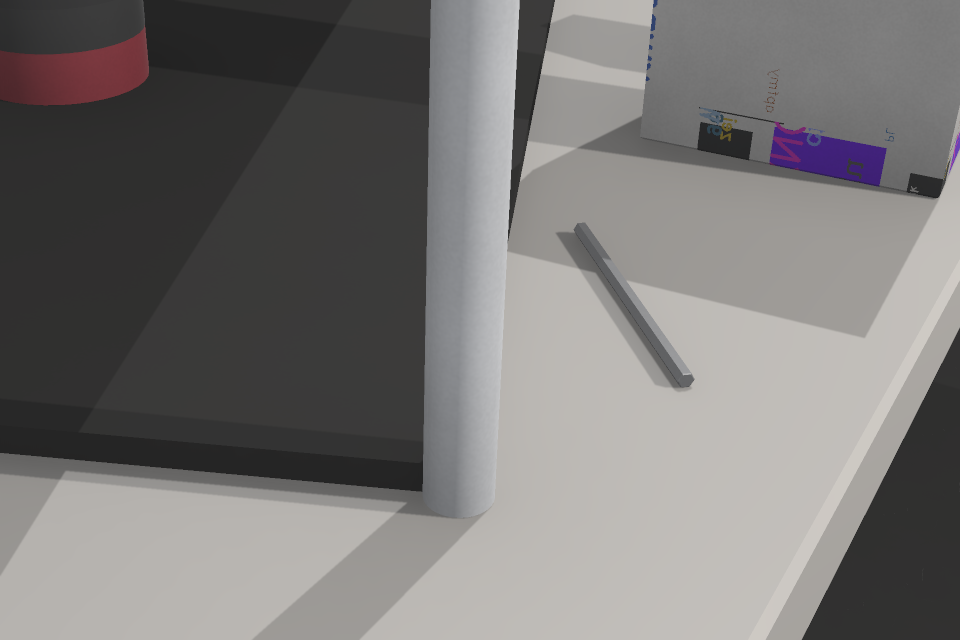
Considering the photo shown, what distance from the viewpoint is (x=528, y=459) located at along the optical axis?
0.845 ft

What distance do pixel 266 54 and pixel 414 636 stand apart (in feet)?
0.848

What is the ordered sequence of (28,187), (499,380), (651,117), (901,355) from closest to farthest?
(499,380)
(901,355)
(28,187)
(651,117)

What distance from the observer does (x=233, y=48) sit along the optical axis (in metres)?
0.433

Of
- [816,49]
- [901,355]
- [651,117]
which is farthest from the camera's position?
[651,117]

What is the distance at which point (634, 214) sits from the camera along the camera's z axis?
35.2cm

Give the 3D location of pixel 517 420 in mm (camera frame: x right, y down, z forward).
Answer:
(7, 20, 269)

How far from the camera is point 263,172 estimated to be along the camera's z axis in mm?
351

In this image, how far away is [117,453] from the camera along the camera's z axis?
251mm

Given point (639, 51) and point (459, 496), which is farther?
point (639, 51)

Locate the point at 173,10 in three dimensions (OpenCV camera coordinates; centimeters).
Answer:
(-10.4, -10.5, 46.4)

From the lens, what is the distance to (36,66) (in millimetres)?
380

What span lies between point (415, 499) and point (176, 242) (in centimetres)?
10.4

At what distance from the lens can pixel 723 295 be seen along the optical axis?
316mm

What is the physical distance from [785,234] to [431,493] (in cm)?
14.5

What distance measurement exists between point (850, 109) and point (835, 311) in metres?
0.079

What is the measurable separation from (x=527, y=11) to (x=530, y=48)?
0.129 ft

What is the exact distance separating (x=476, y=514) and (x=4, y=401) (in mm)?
92

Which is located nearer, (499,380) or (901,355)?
(499,380)

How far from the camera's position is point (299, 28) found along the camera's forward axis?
0.453 meters

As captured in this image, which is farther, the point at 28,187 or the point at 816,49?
the point at 816,49

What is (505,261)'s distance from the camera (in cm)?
22.1

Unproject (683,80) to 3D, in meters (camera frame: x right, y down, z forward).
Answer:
(0.057, -0.067, 0.383)
